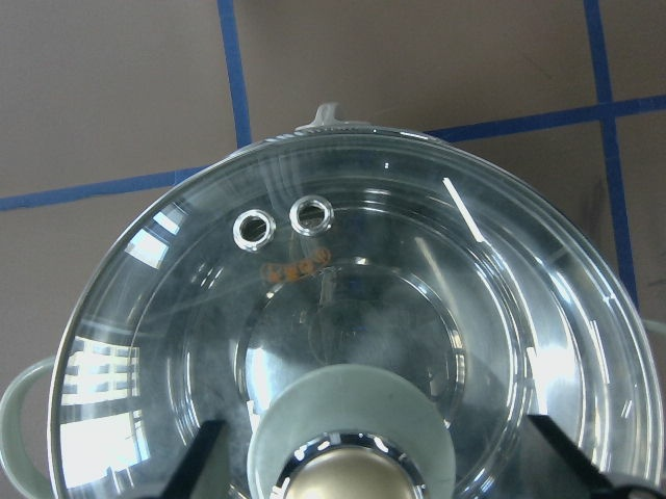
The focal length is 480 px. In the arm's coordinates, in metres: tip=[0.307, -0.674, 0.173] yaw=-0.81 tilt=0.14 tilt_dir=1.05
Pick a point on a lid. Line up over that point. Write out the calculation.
Lid: at (378, 295)
Spot straight below the gripper: (371, 426)
Gap right in the image ≈ 0.008 m
Gap up in the image ≈ 0.036 m
Image right, in the arm's axes = (cos(yaw), sin(yaw)) = (cos(-0.81), sin(-0.81)) = (0.689, -0.724)
Image up, in the arm's axes = (-sin(yaw), cos(yaw)) = (0.724, 0.689)
Move = gap right · image right + gap up · image up = 0.008 · (0.689, -0.724) + 0.036 · (0.724, 0.689) = (0.032, 0.019) m
New position = tip + move = (0.307, -0.674) + (0.032, 0.019) = (0.339, -0.655) m
Distance to move = √(0.032² + 0.019²) = 0.037 m
Lined up already (within 0.02 m)? 0.037 ≥ 0.02, so no
